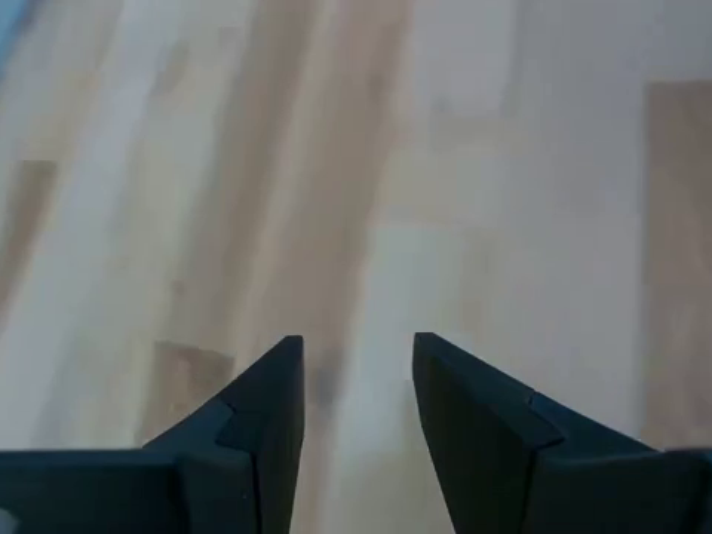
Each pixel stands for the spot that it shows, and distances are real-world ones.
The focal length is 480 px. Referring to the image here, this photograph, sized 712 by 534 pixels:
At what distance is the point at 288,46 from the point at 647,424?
205 mm

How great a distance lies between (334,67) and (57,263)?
16.1 centimetres

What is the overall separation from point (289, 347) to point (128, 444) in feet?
0.395

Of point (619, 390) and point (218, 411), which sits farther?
point (619, 390)

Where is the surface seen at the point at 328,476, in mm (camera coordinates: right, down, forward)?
(-9, 68, 154)

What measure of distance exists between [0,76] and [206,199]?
0.205 meters

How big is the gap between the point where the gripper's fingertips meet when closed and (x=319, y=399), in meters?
0.061

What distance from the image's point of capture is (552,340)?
0.151 m

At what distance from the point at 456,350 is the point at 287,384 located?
3.6 centimetres

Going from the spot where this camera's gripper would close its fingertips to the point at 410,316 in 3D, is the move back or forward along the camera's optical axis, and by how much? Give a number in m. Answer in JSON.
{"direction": "forward", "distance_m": 0.056}

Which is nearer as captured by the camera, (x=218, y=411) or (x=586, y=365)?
(x=218, y=411)

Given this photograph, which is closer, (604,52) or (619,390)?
(619,390)

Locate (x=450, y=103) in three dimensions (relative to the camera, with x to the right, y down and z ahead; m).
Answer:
(0.036, -0.063, 0.190)

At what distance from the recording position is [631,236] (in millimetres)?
156

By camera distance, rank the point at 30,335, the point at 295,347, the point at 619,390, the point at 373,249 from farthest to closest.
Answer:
the point at 30,335
the point at 373,249
the point at 619,390
the point at 295,347

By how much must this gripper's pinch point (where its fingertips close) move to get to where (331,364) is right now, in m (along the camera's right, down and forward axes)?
(-0.009, 0.014, 0.057)

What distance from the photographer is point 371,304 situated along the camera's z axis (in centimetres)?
17.0

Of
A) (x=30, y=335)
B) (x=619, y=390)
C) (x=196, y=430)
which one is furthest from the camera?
(x=30, y=335)

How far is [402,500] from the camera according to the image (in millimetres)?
146

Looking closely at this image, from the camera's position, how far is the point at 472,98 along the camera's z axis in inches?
7.41

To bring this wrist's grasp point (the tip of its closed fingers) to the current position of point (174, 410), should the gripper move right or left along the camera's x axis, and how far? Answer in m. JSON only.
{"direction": "left", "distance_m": 0.069}

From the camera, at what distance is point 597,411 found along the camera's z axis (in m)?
0.142

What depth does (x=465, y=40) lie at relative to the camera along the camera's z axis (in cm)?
19.8

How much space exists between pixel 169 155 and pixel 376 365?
14.3 centimetres

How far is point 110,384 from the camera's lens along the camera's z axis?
7.41 inches

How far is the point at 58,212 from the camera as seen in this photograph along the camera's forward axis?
0.759 feet

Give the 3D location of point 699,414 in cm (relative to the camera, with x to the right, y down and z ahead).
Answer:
(9.1, 3.9, 13.5)
